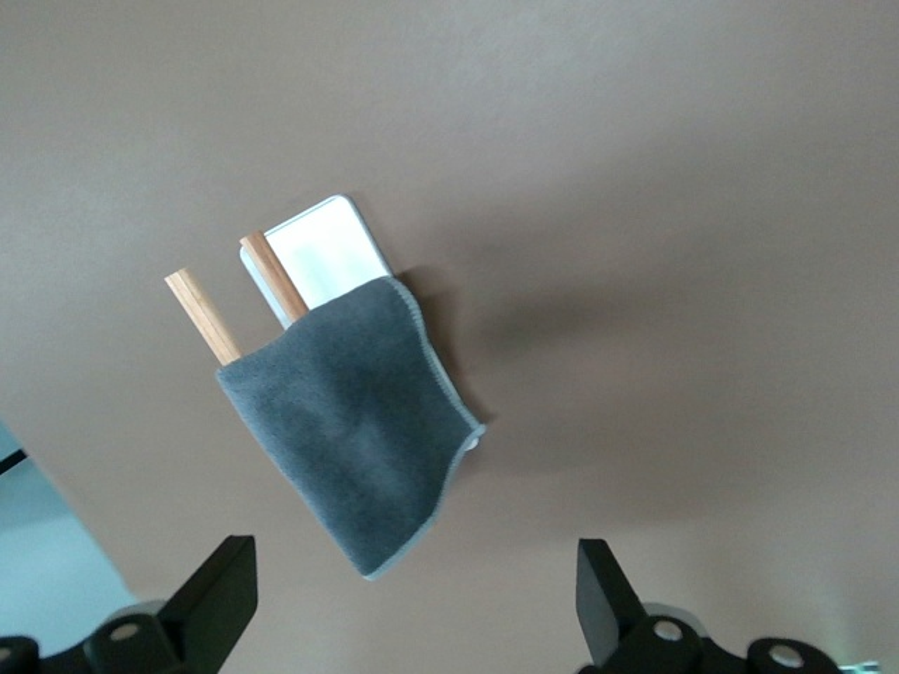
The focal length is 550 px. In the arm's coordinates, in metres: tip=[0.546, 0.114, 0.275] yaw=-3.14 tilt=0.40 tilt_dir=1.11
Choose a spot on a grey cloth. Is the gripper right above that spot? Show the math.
Grey cloth: at (351, 403)
Spot straight below the gripper: (509, 264)
Gap right in the picture ~ -0.092 m
Gap up in the picture ~ -0.064 m
Picture right, in the arm's axes = (cos(yaw), sin(yaw)) = (cos(-3.14), sin(-3.14)) = (-1.000, -0.002)
Picture up, in the arm's axes = (-sin(yaw), cos(yaw)) = (0.002, -1.000)
Move = gap right * picture right + gap up * picture up = -0.092 * (-1.000, -0.002) + (-0.064) * (0.002, -1.000) = (0.092, 0.064) m
New position = tip + move = (0.546, 0.114) + (0.092, 0.064) = (0.638, 0.178) m
Length of the move = sqrt(0.092**2 + 0.064**2) = 0.112 m
Lined up (within 0.02 m)? 0.112 >= 0.02, so no
